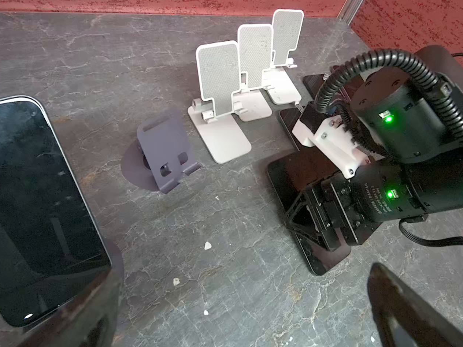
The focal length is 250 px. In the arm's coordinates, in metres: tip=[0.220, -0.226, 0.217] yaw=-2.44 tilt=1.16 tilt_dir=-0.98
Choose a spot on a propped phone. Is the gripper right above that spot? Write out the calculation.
Propped phone: pixel (2, 200)
Spot straight below the gripper: (191, 326)
Offset right in the image ≈ -0.142 m
Offset up in the image ≈ 0.056 m
Image right, in the arm's axes = (cos(yaw), sin(yaw)) = (cos(-2.44), sin(-2.44)) = (-0.764, -0.645)
Image up, in the arm's axes = (-sin(yaw), cos(yaw)) = (0.645, -0.764)
Move = offset right * image right + offset up * image up = -0.142 * (-0.764, -0.645) + 0.056 * (0.645, -0.764) = (0.145, 0.049) m
Target = tip + move = (0.220, -0.226) + (0.145, 0.049) = (0.365, -0.177) m
Distance to move = sqrt(0.145^2 + 0.049^2) = 0.153 m
Lined up (within 0.02 m)? 0.153 >= 0.02, so no
